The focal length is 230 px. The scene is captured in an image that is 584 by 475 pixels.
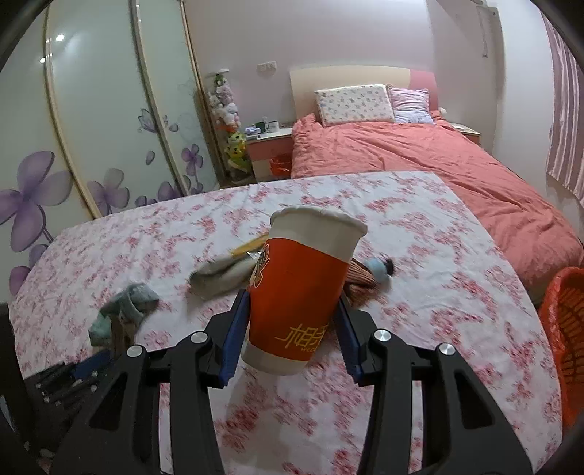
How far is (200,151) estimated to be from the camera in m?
1.76

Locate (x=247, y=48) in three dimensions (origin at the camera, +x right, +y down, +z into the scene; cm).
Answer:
(-41.3, -173.3, 147.3)

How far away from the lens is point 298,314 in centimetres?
9.5

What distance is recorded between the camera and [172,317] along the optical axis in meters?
0.20

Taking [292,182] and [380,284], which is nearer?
[380,284]

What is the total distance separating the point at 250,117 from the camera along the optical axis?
1913 mm

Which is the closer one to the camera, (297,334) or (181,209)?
(297,334)

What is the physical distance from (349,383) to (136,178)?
138.7 cm

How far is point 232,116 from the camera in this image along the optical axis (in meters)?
1.76

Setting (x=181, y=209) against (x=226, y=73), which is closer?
(x=181, y=209)

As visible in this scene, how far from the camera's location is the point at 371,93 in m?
1.57

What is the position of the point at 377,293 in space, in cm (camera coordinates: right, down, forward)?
(8.0, 5.1, 19.5)

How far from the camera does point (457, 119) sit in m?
1.73

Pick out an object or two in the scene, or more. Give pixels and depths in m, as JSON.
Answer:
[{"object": "orange-and-white paper cup", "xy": [298, 289], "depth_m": 0.095}]

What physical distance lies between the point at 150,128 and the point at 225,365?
158.7cm

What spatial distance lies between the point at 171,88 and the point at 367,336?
6.253ft

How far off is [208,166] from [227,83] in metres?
0.81

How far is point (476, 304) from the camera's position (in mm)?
156
